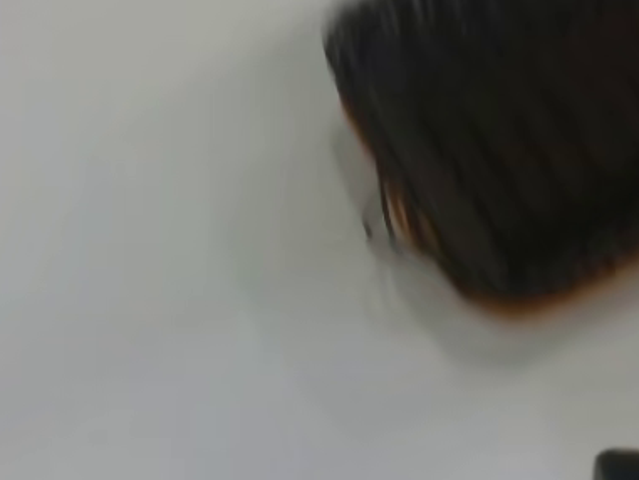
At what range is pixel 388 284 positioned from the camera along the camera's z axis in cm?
62.0

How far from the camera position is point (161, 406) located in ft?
2.00

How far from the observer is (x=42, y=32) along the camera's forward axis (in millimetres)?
720

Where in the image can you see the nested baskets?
[619, 84]

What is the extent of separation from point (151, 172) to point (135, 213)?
0.03 metres

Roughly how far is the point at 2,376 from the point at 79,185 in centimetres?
12.9

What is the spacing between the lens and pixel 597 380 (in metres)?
0.57

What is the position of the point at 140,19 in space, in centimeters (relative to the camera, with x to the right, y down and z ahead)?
(-11.9, -14.8, 71.5)

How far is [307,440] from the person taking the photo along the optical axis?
59.0 cm

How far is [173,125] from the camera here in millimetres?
682

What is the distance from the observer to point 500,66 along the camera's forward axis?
1.996 feet

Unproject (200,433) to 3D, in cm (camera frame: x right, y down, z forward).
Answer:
(-6.9, 11.3, 60.1)

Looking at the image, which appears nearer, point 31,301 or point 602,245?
point 602,245

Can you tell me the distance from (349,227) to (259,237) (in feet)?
0.19

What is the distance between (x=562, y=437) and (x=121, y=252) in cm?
29.1

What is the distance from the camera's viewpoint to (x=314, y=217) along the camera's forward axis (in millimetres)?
644

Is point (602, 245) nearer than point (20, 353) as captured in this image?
Yes
